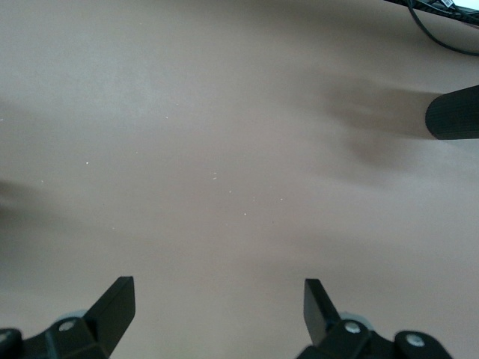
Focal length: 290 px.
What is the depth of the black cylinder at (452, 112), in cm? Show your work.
Real size ≈ 8.6 cm
Opposite edges: (452, 93), (452, 138)
Size in pixels = 138 - 93 = 45 px
Distance = focal length · real size / size in pixels = 290 · 8.6 / 45 = 55.4 cm
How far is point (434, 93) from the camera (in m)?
0.602
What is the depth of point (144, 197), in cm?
60.9
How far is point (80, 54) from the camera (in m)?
0.572
